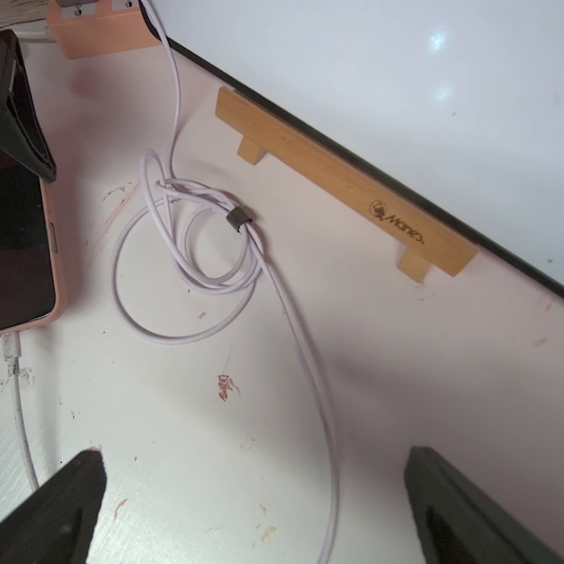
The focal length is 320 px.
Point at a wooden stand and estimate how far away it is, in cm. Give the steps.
Location: (339, 180)
Opposite edges: (215, 110), (459, 272)
Size in the image = sqrt((459 - 215)^2 + (272 - 110)^2) = 293 px
Actual size: about 19.0 cm
Depth = focal length * actual size / size in the image = 320 * 19.0 / 293 = 20.8 cm
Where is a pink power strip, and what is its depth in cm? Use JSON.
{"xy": [103, 25], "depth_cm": 31.7}
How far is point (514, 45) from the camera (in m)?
0.145
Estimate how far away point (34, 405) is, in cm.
22.0
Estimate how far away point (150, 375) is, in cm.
22.3
